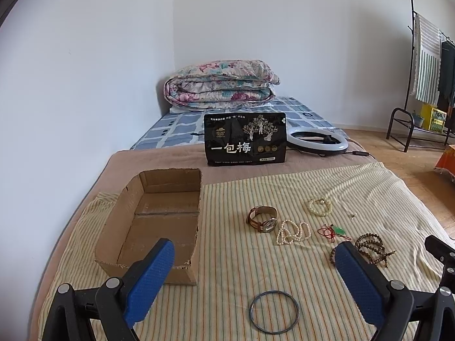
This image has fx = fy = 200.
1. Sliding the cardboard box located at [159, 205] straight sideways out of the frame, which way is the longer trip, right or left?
right
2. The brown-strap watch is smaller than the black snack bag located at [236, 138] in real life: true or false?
true
